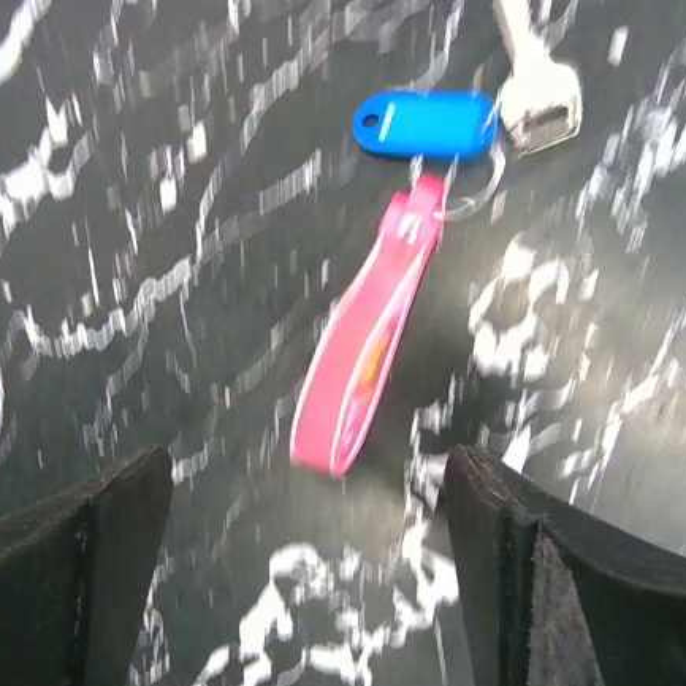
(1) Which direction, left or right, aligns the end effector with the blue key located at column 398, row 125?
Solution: Right
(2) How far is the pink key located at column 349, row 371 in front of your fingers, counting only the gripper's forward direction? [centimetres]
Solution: 5.1 cm
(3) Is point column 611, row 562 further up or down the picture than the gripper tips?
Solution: Down
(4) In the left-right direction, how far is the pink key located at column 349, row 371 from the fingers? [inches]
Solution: Right by 0.5 in
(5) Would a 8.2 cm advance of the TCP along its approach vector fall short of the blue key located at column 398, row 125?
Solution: Yep
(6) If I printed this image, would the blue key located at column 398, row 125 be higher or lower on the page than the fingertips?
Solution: Higher
